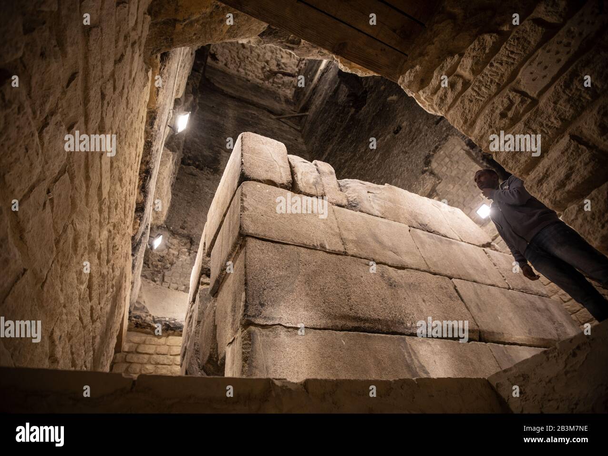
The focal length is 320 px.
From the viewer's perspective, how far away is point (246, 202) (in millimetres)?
2581

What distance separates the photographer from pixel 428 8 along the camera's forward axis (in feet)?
6.43

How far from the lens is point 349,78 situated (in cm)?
1108

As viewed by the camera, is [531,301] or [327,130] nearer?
[531,301]

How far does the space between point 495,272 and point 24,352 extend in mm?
4199

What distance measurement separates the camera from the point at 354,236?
2.99 metres

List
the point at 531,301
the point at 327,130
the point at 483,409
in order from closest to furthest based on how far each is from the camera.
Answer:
the point at 483,409 < the point at 531,301 < the point at 327,130

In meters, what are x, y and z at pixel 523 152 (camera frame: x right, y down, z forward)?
(1.19, -0.41, 1.72)

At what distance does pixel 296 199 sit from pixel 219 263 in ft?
2.97

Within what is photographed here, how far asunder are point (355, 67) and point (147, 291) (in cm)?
653

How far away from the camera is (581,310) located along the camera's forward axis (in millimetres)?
3905

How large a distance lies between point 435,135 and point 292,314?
7.39 metres

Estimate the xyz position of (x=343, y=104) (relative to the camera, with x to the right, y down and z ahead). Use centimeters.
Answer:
(142, -450, 1152)

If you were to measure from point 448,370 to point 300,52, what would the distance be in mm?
3526

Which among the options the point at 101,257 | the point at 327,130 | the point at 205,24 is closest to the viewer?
the point at 101,257

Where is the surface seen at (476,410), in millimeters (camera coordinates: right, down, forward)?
(754, 797, 1389)

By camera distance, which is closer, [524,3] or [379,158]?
[524,3]

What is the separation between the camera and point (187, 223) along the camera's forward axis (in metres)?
9.10

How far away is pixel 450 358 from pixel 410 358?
42 centimetres

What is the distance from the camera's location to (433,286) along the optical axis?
3.00 metres

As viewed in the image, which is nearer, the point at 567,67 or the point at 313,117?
the point at 567,67

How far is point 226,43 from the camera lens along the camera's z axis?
41.0ft

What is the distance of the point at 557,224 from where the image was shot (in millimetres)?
2689
